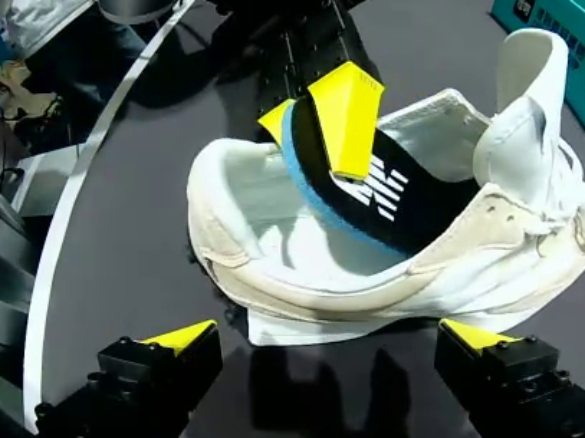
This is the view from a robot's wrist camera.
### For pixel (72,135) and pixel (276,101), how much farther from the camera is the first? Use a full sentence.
With pixel (276,101) set to zero depth, pixel (72,135) sits at 115.7 cm.

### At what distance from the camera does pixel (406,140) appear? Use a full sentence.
From the lens, pixel (406,140) is about 14.0 cm away.

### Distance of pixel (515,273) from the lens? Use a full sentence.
The distance from the camera to pixel (515,273) is 12.5 cm.

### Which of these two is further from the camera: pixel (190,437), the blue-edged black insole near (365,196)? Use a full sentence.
Comparing how far pixel (190,437) and the blue-edged black insole near (365,196) are from the camera, the farther is pixel (190,437).

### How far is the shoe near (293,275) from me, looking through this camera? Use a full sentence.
The shoe near (293,275) lies at roughly 11.5 cm from the camera.

